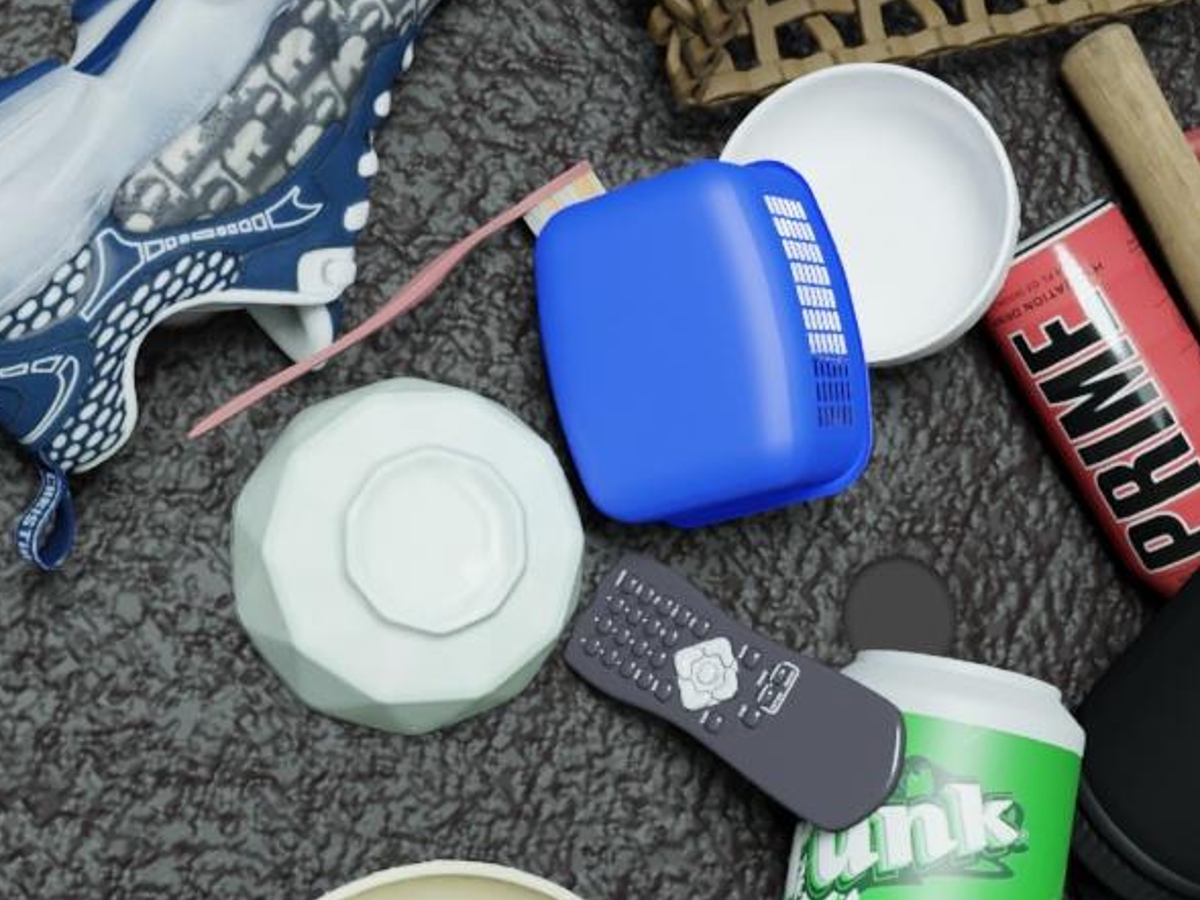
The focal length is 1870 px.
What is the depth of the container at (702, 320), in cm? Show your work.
Edge pixels: (658, 174), (742, 517)
Actual span across the view ≈ 11.5 cm
Apparent span = √((742 − 658)² + (517 − 174)²) = 353 px
Distance = focal length × actual span / apparent span = 1870 × 11.5 / 353 = 60.9 cm
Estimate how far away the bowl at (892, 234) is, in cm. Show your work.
Edge pixels: (795, 80), (972, 328)
Actual span across the view ≈ 10.6 cm
Apparent span = √((972 − 795)² + (328 − 80)²) = 305 px
Distance = focal length × actual span / apparent span = 1870 × 10.6 / 305 = 65.0 cm
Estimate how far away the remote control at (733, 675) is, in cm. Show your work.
Edge pixels: (587, 605), (895, 789)
Actual span across the view ≈ 11.4 cm
Apparent span = √((895 − 587)² + (789 − 605)²) = 359 px
Distance = focal length × actual span / apparent span = 1870 × 11.4 / 359 = 59.4 cm
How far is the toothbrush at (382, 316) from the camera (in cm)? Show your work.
Edge pixels: (198, 438), (591, 166)
Actual span across the view ≈ 15.3 cm
Apparent span = √((591 − 198)² + (438 − 166)²) = 478 px
Distance = focal length × actual span / apparent span = 1870 × 15.3 / 478 = 59.9 cm
